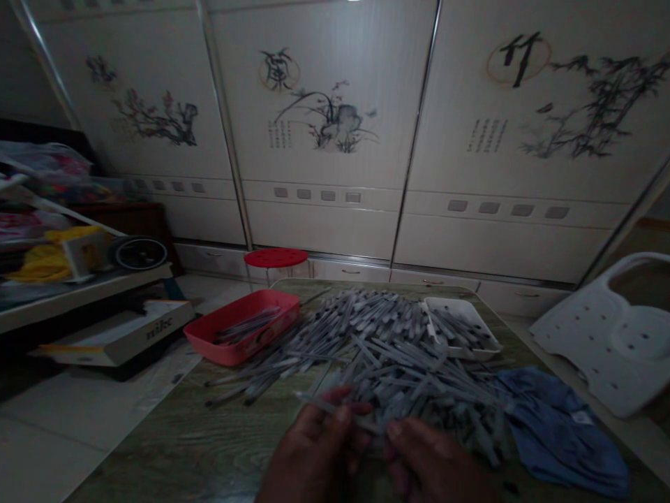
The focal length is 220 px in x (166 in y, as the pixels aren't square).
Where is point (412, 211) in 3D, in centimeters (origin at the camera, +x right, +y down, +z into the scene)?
(41.8, -28.1, 114.7)

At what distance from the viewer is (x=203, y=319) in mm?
481

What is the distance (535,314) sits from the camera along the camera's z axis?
3.782 ft

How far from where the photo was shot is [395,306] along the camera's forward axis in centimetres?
56.2

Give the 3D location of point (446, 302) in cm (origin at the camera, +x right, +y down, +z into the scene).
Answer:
(31.0, 18.7, 57.3)

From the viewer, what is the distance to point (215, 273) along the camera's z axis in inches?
74.59

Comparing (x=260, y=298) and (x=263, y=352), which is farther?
(x=260, y=298)

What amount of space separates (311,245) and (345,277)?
363 mm

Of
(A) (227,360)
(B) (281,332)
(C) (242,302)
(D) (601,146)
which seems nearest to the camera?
(A) (227,360)

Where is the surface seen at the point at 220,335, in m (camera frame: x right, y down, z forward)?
(-0.240, 0.238, 0.507)

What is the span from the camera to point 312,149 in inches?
47.60

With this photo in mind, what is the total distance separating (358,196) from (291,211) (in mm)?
451

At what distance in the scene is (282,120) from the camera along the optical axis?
1.202 m

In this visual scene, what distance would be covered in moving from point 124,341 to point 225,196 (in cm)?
109.0

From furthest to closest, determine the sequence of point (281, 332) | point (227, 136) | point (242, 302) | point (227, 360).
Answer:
point (227, 136) > point (242, 302) > point (281, 332) > point (227, 360)

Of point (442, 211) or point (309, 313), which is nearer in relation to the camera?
point (309, 313)

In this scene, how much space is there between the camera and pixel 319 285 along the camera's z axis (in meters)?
0.761

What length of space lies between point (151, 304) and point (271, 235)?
0.773 meters

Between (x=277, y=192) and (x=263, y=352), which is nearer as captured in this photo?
(x=263, y=352)

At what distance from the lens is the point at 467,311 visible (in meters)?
0.549

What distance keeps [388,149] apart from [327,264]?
0.918 metres

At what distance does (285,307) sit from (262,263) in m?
0.631

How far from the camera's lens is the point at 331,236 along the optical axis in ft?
4.617
